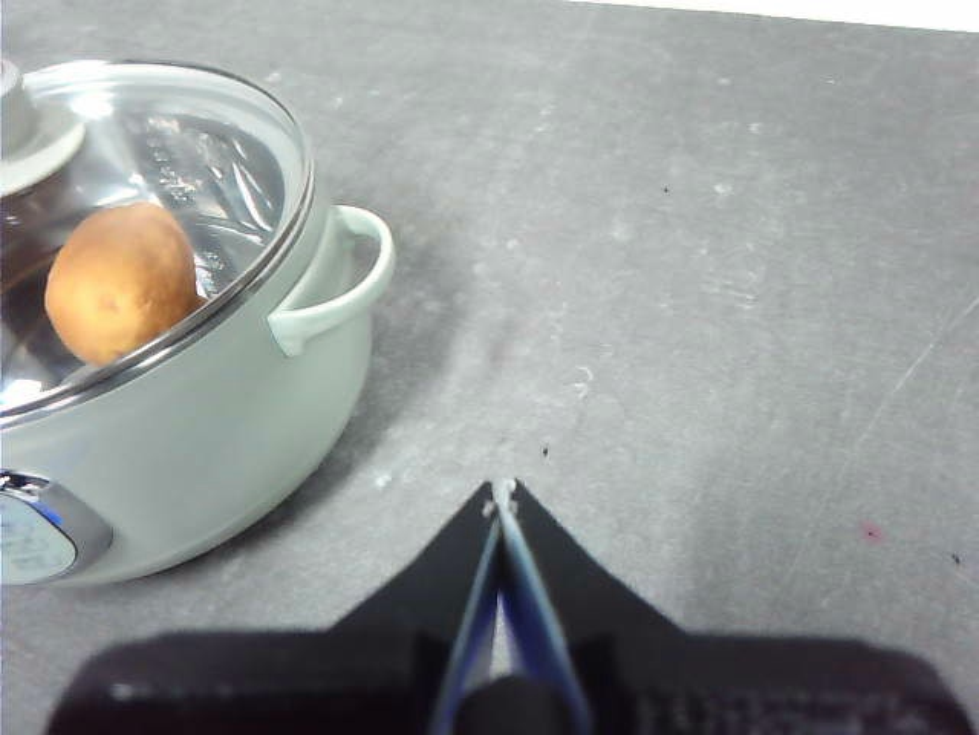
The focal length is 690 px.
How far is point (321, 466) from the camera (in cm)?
36.6
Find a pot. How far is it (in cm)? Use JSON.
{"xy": [144, 458], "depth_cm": 25.7}
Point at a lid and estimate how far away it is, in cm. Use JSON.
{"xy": [185, 138], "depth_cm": 36.7}
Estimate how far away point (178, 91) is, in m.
0.356
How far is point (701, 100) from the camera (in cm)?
56.8
